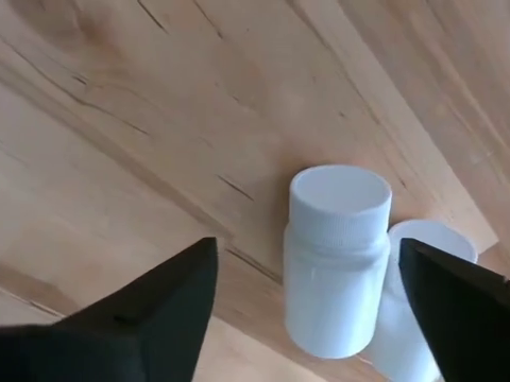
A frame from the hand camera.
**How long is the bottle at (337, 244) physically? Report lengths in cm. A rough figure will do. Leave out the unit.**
8

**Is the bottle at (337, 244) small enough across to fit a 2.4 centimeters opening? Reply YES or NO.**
NO.

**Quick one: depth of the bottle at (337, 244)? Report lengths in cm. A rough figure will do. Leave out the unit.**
11

